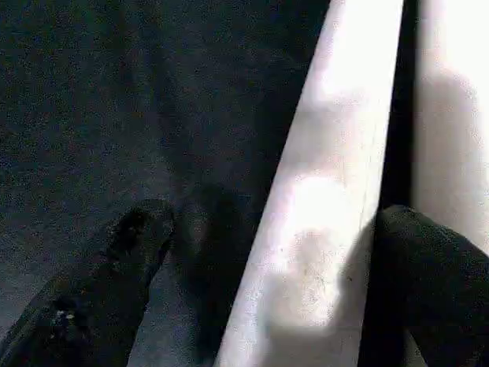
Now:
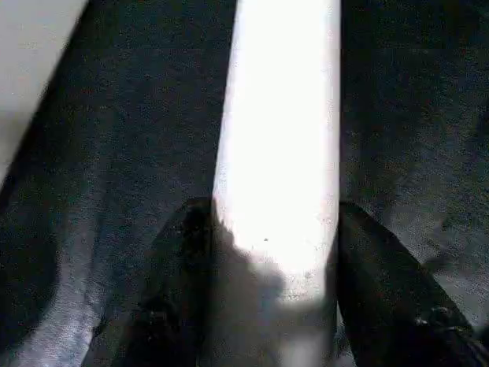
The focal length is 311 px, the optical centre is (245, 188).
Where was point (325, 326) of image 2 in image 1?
on the gripper
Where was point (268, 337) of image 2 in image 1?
out of view
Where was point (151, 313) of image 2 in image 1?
on the gripper
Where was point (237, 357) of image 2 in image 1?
out of view
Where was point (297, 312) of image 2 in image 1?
out of view
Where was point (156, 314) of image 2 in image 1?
on the gripper
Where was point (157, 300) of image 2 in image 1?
on the gripper
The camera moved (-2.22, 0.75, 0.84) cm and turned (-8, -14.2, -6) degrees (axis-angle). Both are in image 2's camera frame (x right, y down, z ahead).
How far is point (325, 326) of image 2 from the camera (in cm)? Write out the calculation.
Match in image 1: it moves with the camera, so can't triangulate
Depth by eye ≈ 8.1 cm
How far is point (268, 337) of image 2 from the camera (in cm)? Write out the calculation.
Match in image 1: out of view, so can't triangulate
Depth by eye ≈ 7.6 cm
